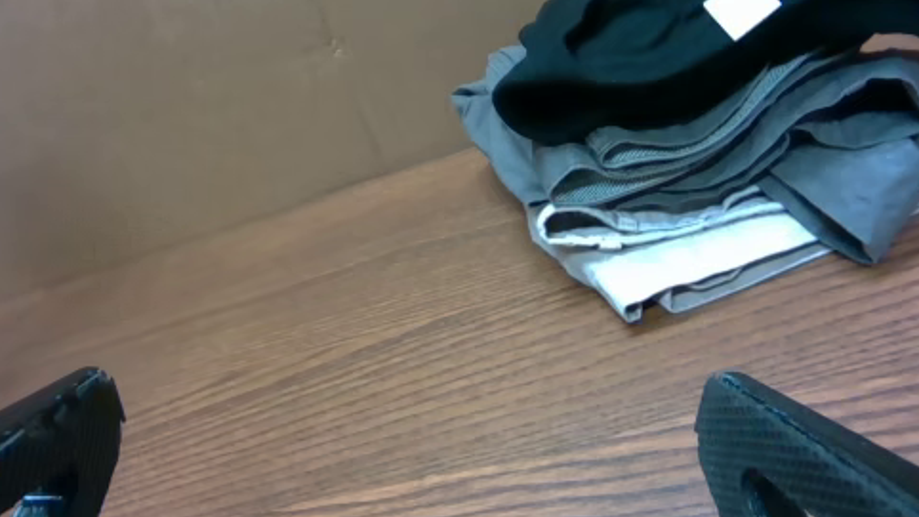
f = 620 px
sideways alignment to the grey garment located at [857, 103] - 8.9 inches right.
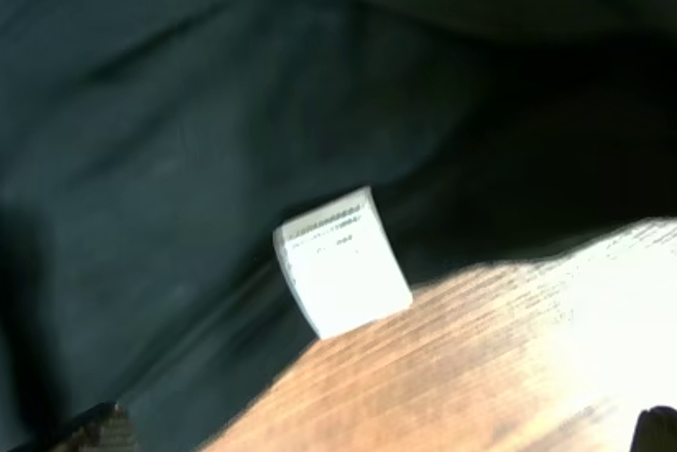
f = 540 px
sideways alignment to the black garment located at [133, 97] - 3.6 inches left.
